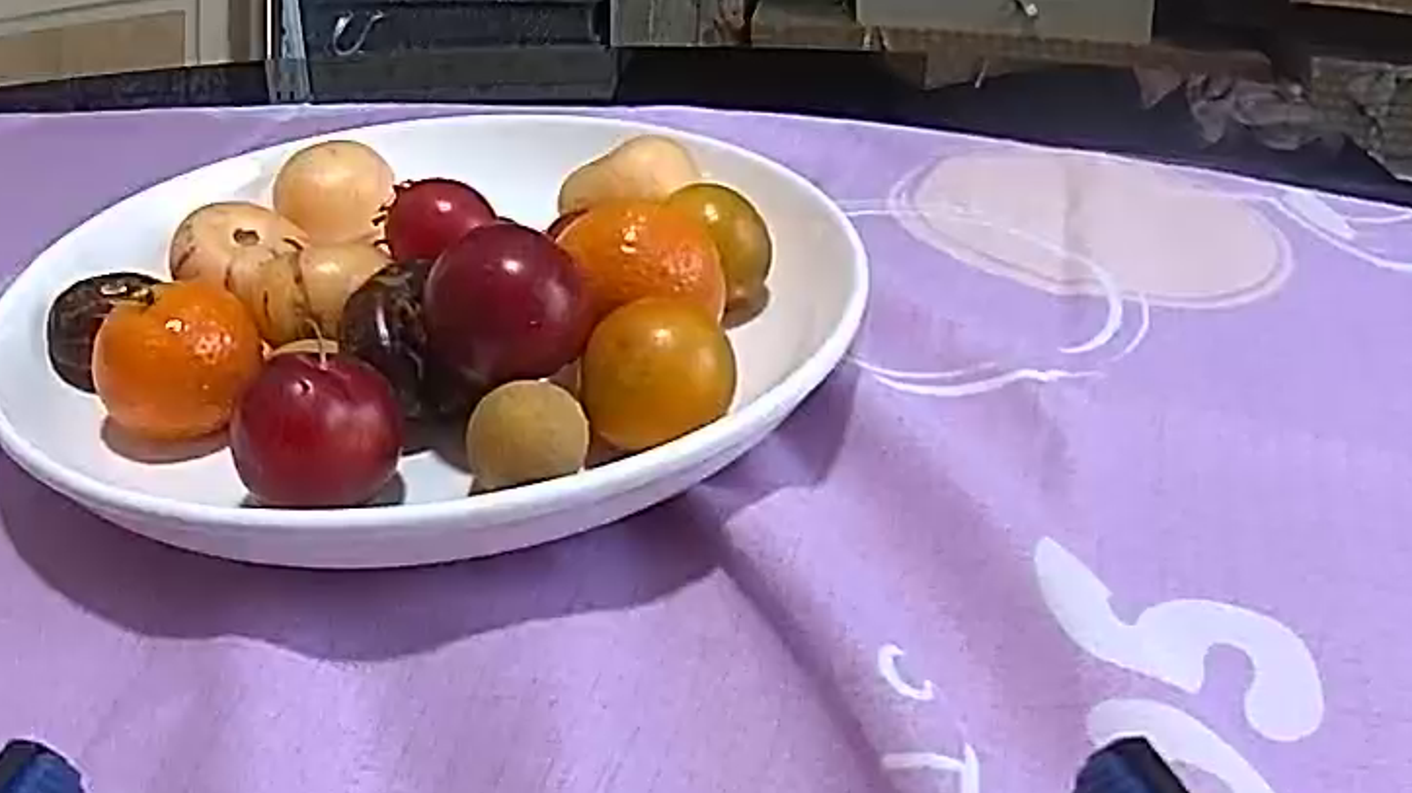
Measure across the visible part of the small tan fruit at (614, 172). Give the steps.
Real size ≈ 4.1 cm
Endpoints: (566, 180), (693, 161)
Apparent size = √((693 - 566)² + (180 - 161)²) = 128 px
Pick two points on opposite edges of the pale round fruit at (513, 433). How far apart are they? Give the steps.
Real size ≈ 2.8 cm
Endpoints: (468, 443), (586, 419)
Apparent size = √((586 - 468)² + (443 - 419)²) = 120 px
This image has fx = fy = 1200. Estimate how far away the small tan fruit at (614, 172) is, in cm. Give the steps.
Depth = focal length × real size / apparent size = 1200 × 4.1 / 128 = 38.4 cm
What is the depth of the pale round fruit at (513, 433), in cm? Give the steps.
Depth = focal length × real size / apparent size = 1200 × 2.8 / 120 = 28.0 cm
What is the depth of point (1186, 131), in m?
1.247
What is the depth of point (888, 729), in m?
0.204
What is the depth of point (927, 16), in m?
1.269
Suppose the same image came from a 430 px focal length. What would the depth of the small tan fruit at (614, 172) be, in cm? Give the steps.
Depth = focal length × real size / apparent size = 430 × 4.1 / 128 = 13.8 cm
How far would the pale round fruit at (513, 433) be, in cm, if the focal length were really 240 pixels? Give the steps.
Depth = focal length × real size / apparent size = 240 × 2.8 / 120 = 5.6 cm
